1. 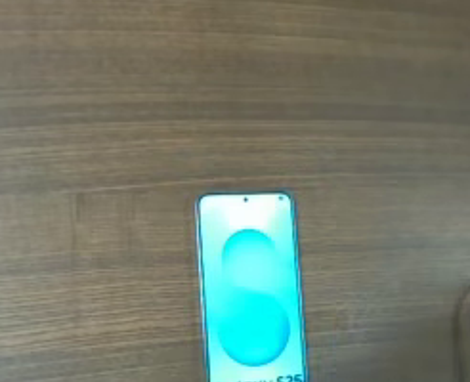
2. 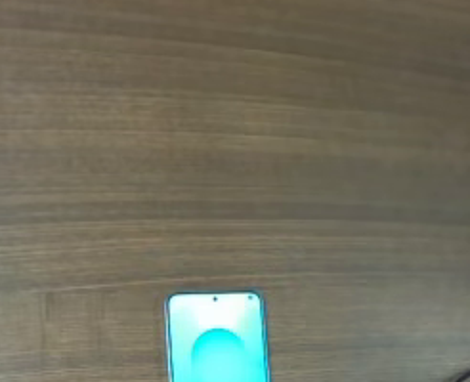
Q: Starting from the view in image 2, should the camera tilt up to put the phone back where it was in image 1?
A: no
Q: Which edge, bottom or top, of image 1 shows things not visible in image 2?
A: bottom
